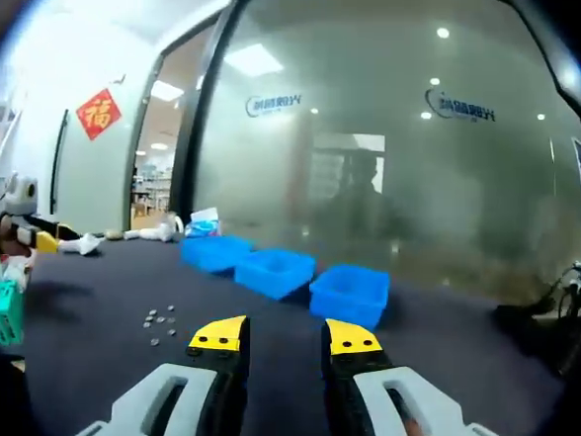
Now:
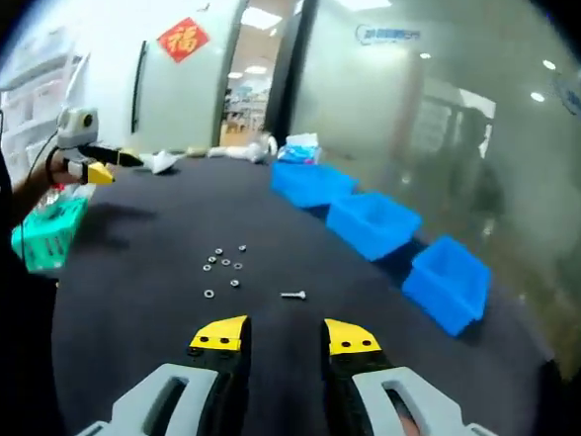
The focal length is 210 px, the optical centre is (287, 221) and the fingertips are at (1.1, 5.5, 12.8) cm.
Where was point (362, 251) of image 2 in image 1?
[269, 294]
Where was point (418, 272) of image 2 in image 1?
[319, 294]
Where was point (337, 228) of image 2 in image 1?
[244, 281]
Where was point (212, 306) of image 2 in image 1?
[159, 351]
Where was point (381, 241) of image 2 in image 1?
[284, 282]
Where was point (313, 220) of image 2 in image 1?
[223, 281]
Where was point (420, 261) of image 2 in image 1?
[318, 286]
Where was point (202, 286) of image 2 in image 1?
[146, 338]
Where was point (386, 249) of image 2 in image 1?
[290, 287]
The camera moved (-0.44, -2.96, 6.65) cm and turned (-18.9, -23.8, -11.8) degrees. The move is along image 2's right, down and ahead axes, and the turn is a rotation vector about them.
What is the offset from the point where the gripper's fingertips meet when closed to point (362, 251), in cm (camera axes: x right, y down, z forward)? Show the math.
Match in image 1: (269, 294)
Lens distortion: too large to triangulate
Depth by eye: about 30.2 cm
Right of the camera: about 11.3 cm
Down from the camera: about 4.6 cm
Offset = (right, down, depth) - fingertips = (11.3, 4.6, 30.2) - (1.1, 5.5, 12.8) = (10.2, -0.9, 17.4) cm
Between the fingers? no
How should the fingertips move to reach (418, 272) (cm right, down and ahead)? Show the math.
Match in image 1: (319, 294)
Lens distortion: too large to triangulate
Depth by eye: about 21.8 cm
Right of the camera: about 16.2 cm
Down from the camera: about 6.3 cm
Offset = (right, down, depth) - fingertips = (16.2, 6.3, 21.8) - (1.1, 5.5, 12.8) = (15.1, 0.8, 9.0) cm
Between the fingers? no
